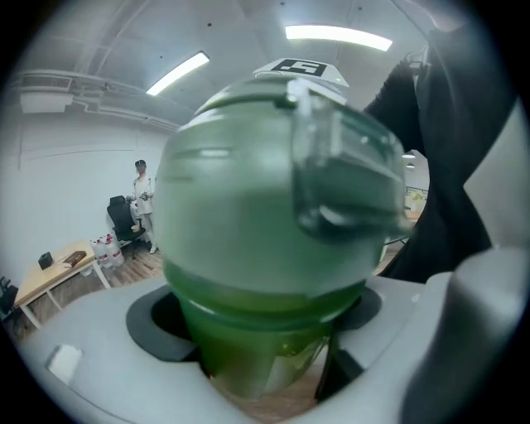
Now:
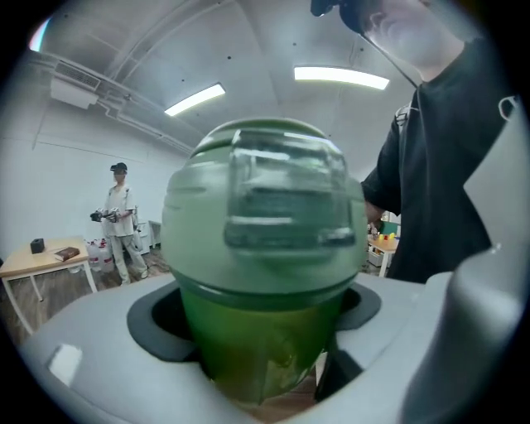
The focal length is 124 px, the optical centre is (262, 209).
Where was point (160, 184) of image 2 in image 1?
[154, 168]
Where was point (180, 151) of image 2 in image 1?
[170, 131]
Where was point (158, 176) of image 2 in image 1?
[151, 161]
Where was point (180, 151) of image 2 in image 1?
[169, 131]
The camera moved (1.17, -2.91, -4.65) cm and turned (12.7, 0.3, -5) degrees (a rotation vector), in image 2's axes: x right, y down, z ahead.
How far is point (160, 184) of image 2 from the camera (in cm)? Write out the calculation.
Same point in image 1: (154, 168)
Lens distortion: too large to triangulate
Depth ≈ 277.4 cm
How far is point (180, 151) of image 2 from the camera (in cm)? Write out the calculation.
Same point in image 1: (169, 131)
Lens distortion: too large to triangulate
Depth ≈ 324.1 cm
